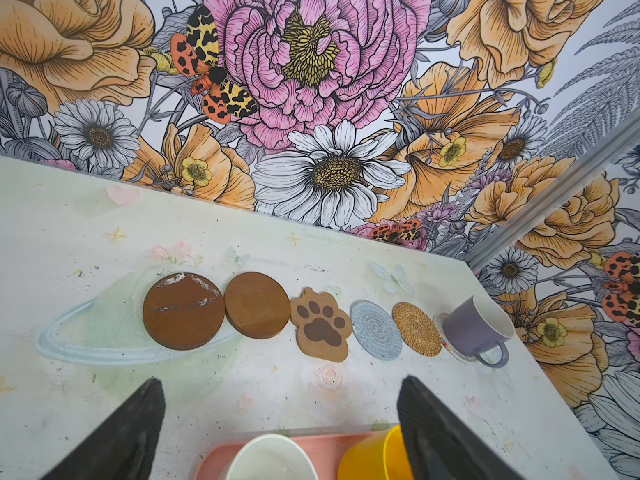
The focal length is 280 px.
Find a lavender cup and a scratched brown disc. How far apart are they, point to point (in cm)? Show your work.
Lavender cup: pixel (477, 327), depth ≈ 51.0 cm
Scratched brown disc: pixel (184, 302), depth ≈ 39.2 cm
Offset in the image plane ≈ 50.4 cm
Depth offset = 51.0 - 39.2 = 11.8 cm
Distance = √(offset in the image plane² + depth offset²) = √(50.4² + 11.8²) = 51.8 cm
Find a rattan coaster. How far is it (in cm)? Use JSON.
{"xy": [417, 327], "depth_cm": 55.5}
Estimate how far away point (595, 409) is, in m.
0.592
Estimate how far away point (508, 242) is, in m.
0.791
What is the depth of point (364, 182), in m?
0.620
